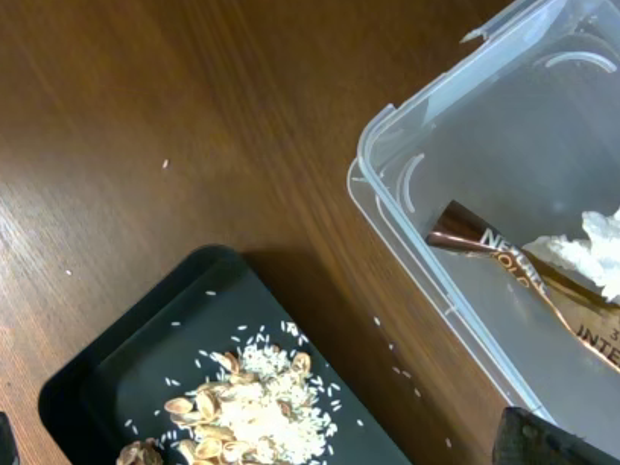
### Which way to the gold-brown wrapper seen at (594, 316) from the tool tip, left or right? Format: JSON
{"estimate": "right"}

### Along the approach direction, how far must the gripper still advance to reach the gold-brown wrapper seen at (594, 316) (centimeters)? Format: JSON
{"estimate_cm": 16.8}

